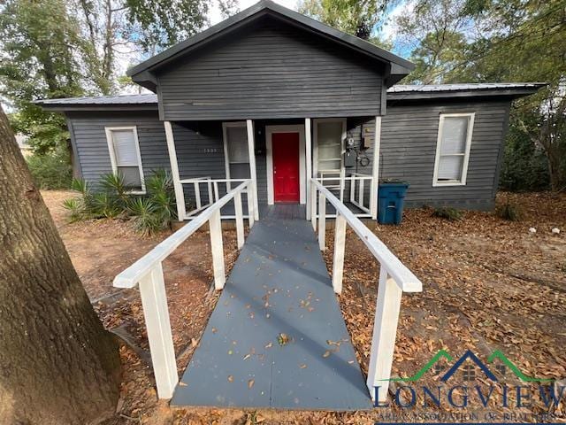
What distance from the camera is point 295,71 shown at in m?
4.74

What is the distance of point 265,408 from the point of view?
150 centimetres

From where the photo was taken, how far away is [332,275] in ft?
10.1

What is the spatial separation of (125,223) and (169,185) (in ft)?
4.85

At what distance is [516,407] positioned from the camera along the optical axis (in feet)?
5.16

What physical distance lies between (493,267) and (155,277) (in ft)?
15.3

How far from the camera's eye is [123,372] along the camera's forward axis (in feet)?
5.76

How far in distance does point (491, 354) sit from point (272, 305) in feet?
6.43

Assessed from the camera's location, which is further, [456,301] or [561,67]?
[561,67]

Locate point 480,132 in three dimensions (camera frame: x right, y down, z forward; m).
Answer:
(5.45, -2.21, 6.49)

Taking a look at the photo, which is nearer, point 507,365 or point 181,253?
point 507,365

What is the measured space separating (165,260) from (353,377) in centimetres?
344

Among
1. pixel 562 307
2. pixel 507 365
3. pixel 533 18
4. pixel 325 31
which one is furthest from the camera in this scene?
pixel 533 18

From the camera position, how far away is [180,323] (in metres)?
2.44

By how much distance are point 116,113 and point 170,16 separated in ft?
35.0

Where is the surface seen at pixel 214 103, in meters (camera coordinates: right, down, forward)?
(-1.42, -2.26, 4.86)

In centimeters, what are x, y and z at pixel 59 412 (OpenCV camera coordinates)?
(-129, 115, 136)

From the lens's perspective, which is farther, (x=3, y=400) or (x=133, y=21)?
(x=133, y=21)

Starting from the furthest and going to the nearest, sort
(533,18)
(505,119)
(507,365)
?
(505,119), (533,18), (507,365)

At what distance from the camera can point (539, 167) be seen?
9234 millimetres

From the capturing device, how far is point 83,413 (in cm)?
142

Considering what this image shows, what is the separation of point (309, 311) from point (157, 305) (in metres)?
1.45

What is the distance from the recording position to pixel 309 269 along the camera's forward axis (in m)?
3.18
